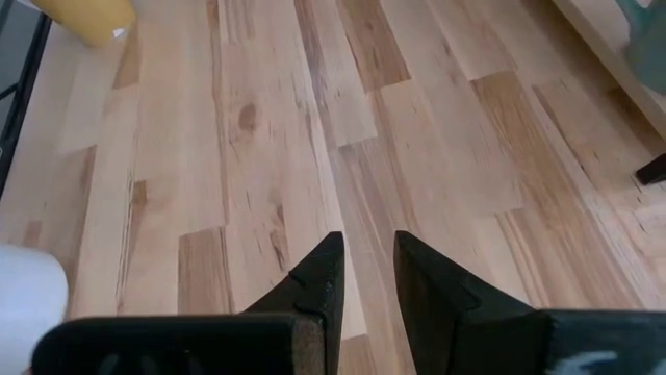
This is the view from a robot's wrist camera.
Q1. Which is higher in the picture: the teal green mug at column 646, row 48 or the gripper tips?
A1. The teal green mug at column 646, row 48.

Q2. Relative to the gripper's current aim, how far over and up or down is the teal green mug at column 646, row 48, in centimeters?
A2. Right by 17.4cm, up by 6.4cm.

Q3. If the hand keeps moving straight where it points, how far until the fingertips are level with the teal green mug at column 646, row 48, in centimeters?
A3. Around 12.3cm.

